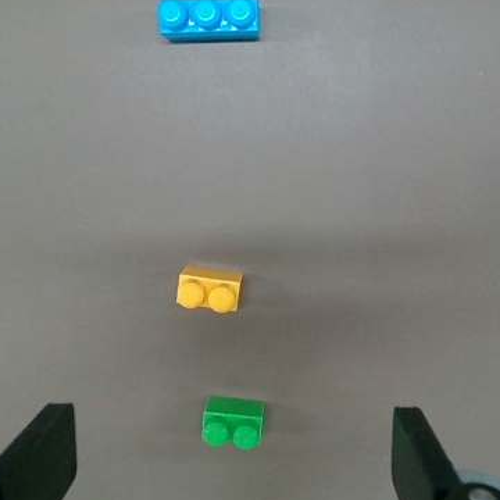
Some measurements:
Prompt: How much space is there between your fingertips and the yellow block seen at 210,289?
Response: 38.7 centimetres.

